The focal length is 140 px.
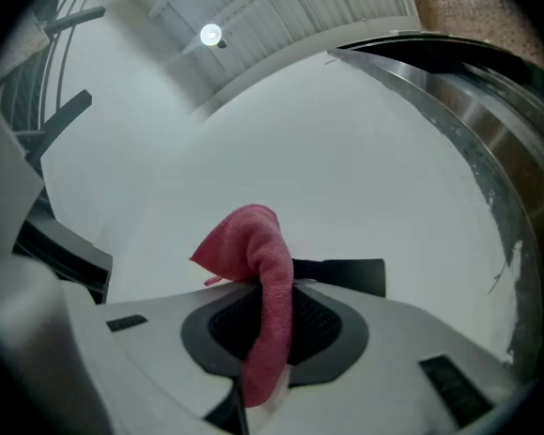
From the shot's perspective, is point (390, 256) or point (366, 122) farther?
point (366, 122)

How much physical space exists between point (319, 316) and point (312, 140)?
0.200m

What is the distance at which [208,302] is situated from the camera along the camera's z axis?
0.067m

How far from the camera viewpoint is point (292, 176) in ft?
0.540

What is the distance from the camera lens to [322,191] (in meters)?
0.134

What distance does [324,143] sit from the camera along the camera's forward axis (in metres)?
0.163

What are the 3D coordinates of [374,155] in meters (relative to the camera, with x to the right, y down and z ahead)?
(0.107, -0.063, 0.117)

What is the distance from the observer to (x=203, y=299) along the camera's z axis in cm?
7.0

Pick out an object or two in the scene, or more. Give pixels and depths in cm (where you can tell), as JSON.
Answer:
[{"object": "black switch", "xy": [347, 273]}, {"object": "cloth", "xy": [264, 295], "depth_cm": 9.4}]

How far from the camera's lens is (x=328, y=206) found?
123 millimetres

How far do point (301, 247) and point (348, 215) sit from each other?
0.161ft

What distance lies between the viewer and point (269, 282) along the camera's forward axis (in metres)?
0.093

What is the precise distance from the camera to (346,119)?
16.2 cm

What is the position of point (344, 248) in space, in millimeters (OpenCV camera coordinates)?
(56, 25, 102)

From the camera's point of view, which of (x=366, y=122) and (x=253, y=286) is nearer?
(x=253, y=286)

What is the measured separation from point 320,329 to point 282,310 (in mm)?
30

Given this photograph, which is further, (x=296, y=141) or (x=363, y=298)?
(x=296, y=141)

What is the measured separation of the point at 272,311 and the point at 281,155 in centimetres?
19.1
